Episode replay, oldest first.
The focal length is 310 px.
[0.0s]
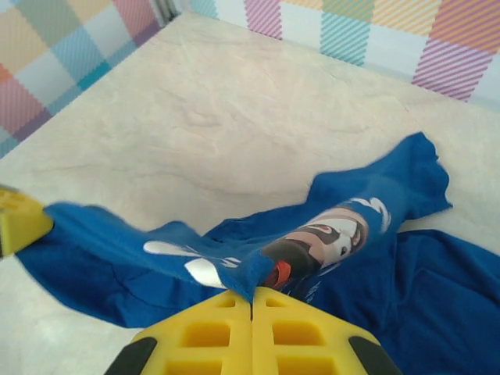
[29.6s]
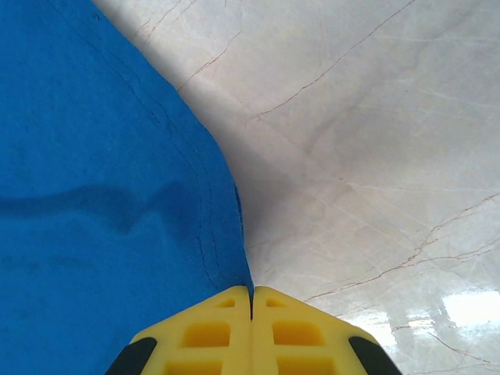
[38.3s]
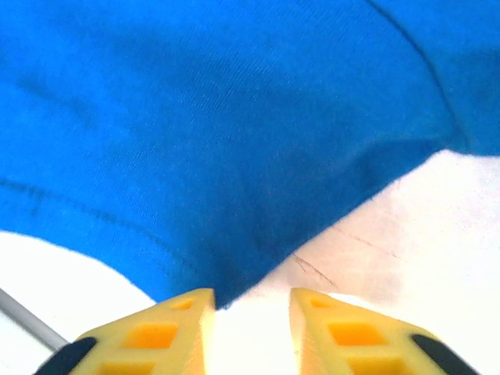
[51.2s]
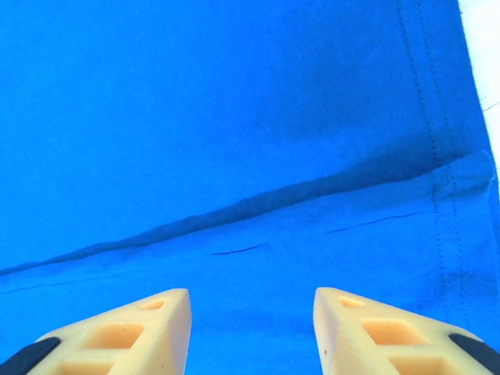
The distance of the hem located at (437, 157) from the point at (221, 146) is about 0.094 m.
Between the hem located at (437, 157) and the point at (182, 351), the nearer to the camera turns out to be the point at (182, 351).
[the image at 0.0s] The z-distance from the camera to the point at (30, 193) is 0.526 m.
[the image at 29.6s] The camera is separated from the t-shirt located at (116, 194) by 0.169 m.
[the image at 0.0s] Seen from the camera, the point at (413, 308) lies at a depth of 0.330 m.
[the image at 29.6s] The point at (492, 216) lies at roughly 0.112 m from the camera.
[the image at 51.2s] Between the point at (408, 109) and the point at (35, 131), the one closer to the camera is the point at (408, 109).
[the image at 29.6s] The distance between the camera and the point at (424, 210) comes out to 0.119 m.
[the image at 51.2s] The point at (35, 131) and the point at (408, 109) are 0.199 m apart.
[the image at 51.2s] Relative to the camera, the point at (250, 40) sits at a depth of 0.134 m.
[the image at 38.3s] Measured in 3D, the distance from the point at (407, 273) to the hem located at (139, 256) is 0.087 m.
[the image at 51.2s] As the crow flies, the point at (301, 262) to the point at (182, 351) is 0.082 m.
